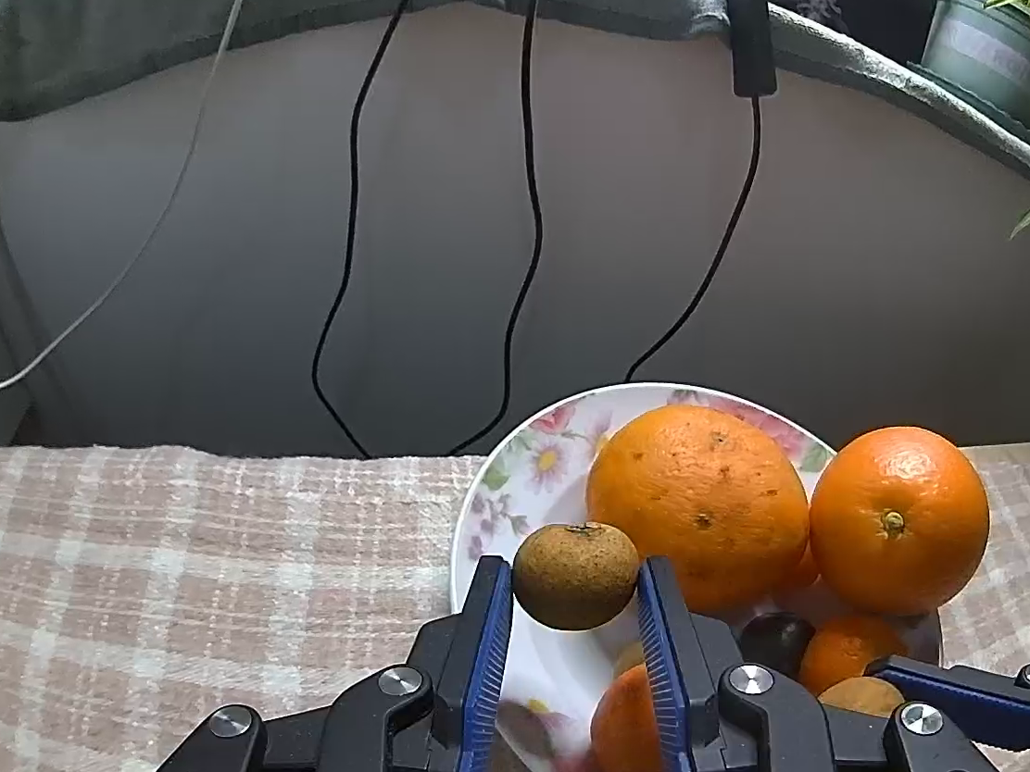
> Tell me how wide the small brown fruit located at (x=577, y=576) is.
Side to side, the width of the small brown fruit located at (x=577, y=576) is about 1.0 inches.
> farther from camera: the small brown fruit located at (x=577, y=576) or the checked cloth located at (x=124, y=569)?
Between the small brown fruit located at (x=577, y=576) and the checked cloth located at (x=124, y=569), the one lying at greater depth is the checked cloth.
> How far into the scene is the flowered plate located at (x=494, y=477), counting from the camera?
Measured from the camera, the flowered plate located at (x=494, y=477) is 7.2 inches away.
